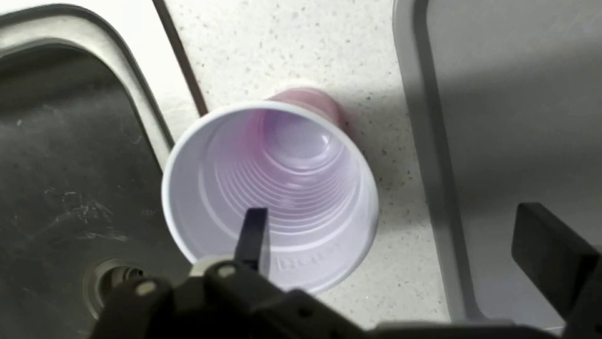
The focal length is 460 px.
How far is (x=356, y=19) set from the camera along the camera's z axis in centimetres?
27.3

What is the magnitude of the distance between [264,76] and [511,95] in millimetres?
152

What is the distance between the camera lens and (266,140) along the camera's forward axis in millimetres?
301

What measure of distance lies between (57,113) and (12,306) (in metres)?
0.272

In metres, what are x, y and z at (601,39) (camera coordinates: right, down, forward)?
(0.169, -0.073, 0.258)

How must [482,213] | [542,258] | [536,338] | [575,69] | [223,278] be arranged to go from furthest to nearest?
1. [482,213]
2. [575,69]
3. [542,258]
4. [223,278]
5. [536,338]

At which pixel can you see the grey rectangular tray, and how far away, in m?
[558, 109], 0.274 m

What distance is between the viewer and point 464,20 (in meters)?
0.264

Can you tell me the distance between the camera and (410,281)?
1.083 feet

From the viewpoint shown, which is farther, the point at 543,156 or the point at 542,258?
the point at 543,156

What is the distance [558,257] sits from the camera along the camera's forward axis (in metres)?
0.131

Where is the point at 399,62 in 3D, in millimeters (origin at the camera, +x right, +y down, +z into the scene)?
(58, -64, 272)

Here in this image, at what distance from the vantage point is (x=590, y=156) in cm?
28.2

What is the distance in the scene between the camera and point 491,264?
0.316 meters

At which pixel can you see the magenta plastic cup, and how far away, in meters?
[277, 177], 0.293 meters

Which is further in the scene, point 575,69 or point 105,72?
point 105,72

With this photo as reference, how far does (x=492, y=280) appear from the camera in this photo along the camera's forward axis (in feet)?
1.052

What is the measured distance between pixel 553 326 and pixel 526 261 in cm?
22.2

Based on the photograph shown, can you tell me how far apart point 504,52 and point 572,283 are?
0.178 meters
